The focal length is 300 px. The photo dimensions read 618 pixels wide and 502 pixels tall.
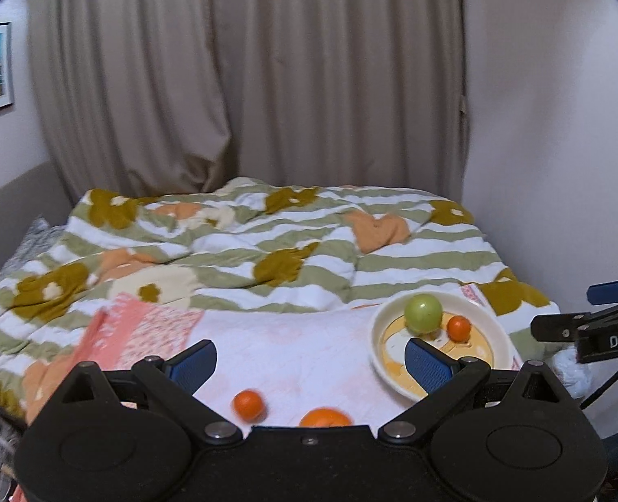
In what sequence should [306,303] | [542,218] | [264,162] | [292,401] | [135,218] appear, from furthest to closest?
[264,162]
[135,218]
[542,218]
[306,303]
[292,401]

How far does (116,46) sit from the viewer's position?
95.0cm

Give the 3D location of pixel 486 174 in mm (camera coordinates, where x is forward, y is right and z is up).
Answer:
(1109, 751, 339)

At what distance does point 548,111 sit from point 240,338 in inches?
41.80

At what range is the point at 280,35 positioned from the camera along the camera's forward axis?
3.612ft

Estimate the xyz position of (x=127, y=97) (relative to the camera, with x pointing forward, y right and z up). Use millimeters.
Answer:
(1098, -838, 734)

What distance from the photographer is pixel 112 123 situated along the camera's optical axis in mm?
1155

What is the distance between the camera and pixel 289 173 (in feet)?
4.915

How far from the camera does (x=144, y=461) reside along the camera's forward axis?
4.2cm

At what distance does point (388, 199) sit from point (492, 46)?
83.7 cm

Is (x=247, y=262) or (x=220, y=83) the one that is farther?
(x=220, y=83)

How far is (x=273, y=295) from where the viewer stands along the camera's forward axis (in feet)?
2.415

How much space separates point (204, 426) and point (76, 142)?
1775mm

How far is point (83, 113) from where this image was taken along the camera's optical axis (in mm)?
1119

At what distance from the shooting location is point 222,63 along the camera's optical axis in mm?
1144

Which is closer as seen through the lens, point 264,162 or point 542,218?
point 542,218

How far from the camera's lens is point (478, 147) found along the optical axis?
1.139 metres

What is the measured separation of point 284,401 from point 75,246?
106.8 cm

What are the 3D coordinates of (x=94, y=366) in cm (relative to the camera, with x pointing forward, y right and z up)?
(7.8, -7.3, -3.7)

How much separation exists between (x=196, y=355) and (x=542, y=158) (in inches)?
42.62

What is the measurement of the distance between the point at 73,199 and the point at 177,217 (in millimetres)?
902

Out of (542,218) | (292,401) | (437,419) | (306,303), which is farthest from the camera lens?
(542,218)

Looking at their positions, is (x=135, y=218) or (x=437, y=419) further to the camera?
(x=135, y=218)
